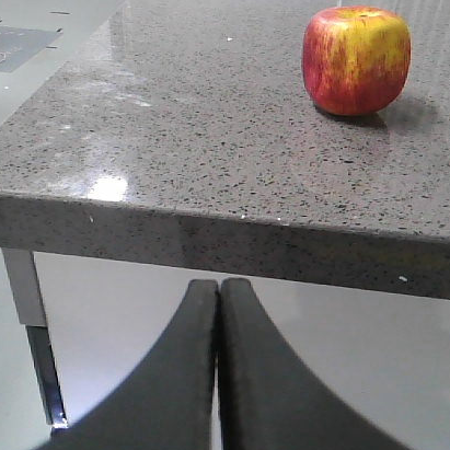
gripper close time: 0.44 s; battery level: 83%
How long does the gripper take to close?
The gripper takes 0.44 s to close.
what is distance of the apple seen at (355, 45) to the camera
around 33.7 cm
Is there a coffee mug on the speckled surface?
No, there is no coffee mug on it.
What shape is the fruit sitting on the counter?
It is roundish, with slightly flattened sides.
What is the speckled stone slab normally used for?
It is normally used as a countertop for putting things on.
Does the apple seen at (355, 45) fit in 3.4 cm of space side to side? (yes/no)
no
